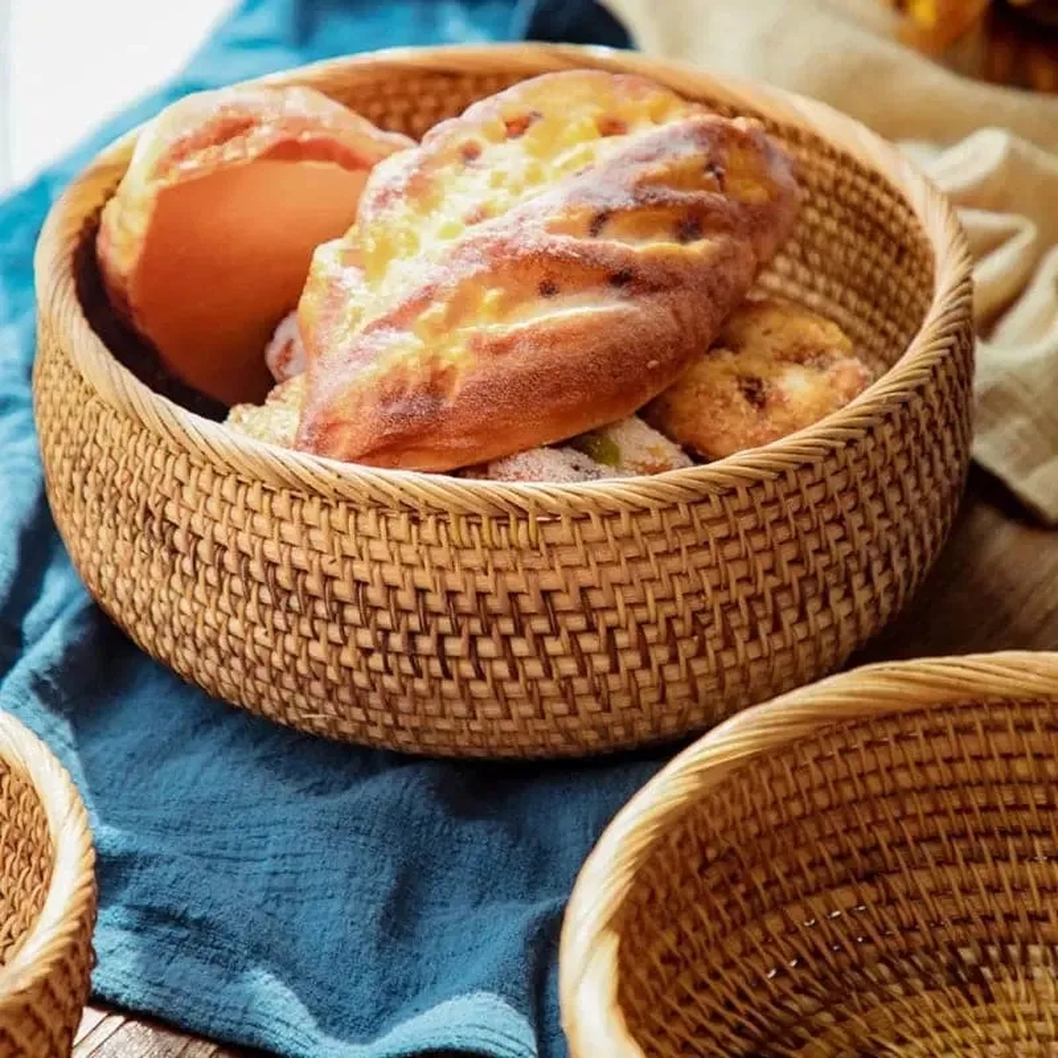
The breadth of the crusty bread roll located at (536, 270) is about 3.6 inches.
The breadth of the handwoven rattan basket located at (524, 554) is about 9.4 inches.
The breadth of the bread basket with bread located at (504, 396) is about 9.8 inches.
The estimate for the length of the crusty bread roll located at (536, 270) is 5.7 inches.
